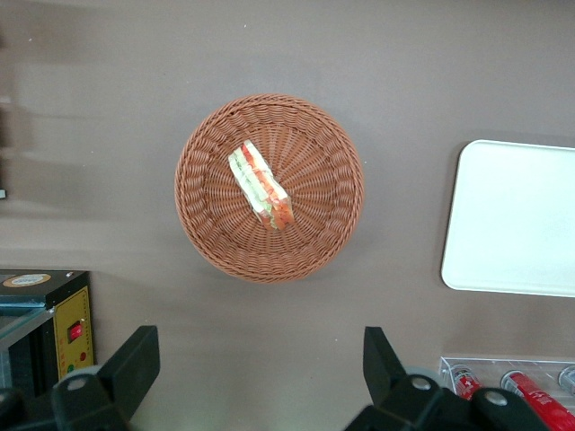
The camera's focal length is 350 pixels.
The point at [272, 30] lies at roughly 554 millimeters from the camera.
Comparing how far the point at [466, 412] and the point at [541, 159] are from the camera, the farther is the point at [541, 159].
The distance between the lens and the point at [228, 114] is 527 millimeters.
